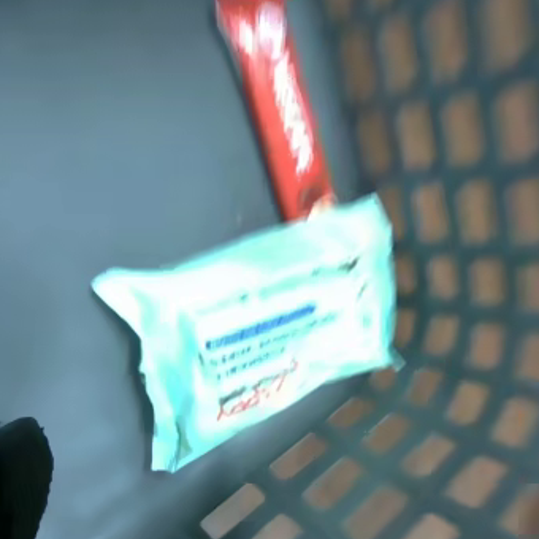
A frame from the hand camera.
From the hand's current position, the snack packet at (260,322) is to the left.
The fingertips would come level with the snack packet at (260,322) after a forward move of 111 mm.
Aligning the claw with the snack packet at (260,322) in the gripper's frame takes 23 mm to the left and 44 mm down.
